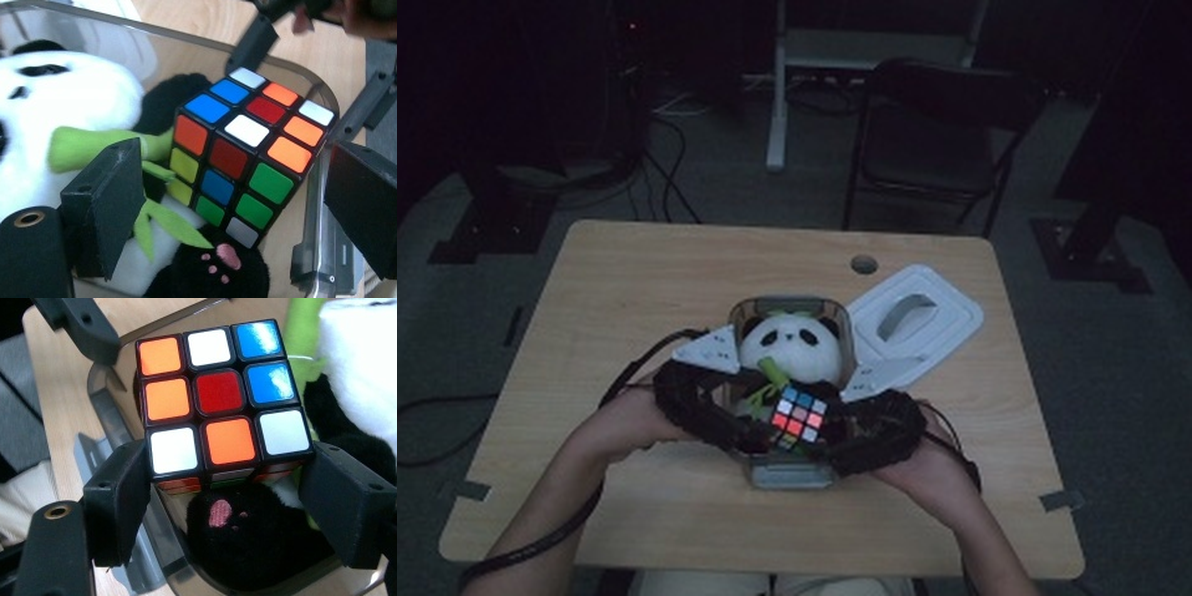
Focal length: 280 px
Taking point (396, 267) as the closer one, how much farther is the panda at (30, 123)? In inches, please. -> roughly 3.1 inches
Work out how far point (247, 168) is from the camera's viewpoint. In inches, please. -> roughly 4.2 inches
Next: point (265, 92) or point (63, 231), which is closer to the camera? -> point (63, 231)
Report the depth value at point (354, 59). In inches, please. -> roughly 15.3 inches
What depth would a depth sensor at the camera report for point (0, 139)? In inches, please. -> roughly 5.7 inches
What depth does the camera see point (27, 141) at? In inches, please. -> roughly 5.5 inches
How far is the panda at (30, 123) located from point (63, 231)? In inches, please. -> roughly 4.0 inches
